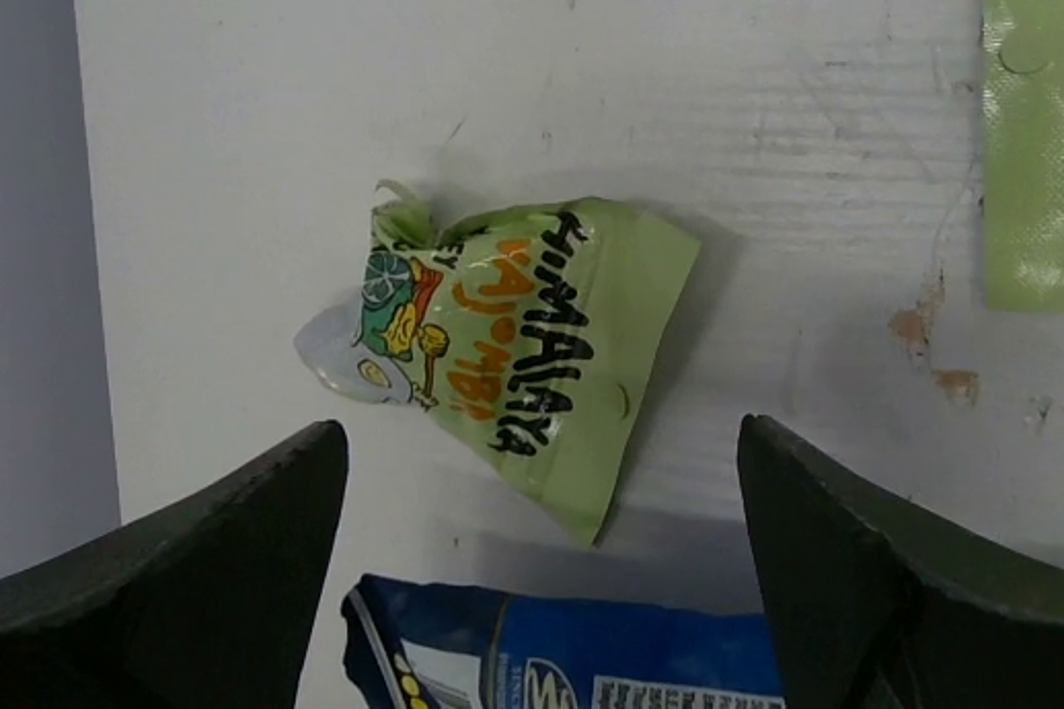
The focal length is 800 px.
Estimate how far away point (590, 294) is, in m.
0.18
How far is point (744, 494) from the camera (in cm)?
14.3
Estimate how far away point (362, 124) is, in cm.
22.6
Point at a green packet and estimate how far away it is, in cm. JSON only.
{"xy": [524, 348], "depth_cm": 19.3}
